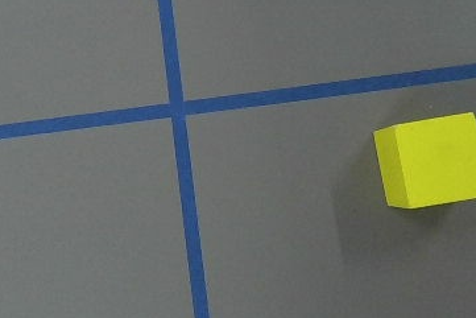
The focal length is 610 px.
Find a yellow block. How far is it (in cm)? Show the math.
Pixel: (431, 160)
Opposite edges: (425, 121), (440, 204)
Span in the image = sqrt((440 - 425)^2 + (204 - 121)^2) = 84 px
Actual span ≈ 5.0 cm
Distance = focal length * actual span / span in the image = 610 * 5.0 / 84 = 36.3 cm
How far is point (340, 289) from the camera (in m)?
0.410
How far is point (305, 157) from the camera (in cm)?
42.1
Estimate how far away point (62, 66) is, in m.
0.439
